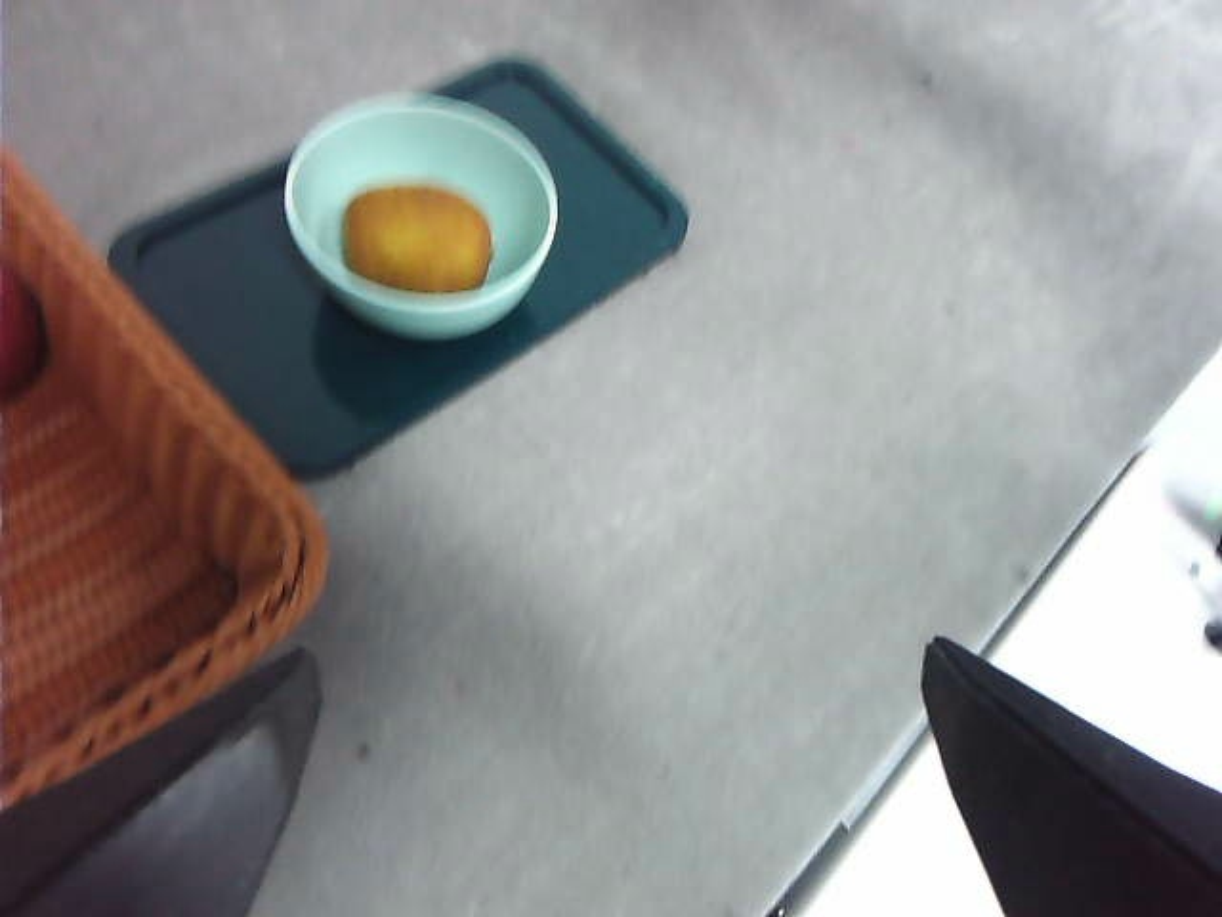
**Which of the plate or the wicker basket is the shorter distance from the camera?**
The wicker basket

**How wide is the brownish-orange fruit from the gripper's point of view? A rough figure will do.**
68 millimeters

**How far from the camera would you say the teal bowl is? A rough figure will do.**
413 millimeters

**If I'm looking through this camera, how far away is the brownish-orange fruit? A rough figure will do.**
399 millimeters

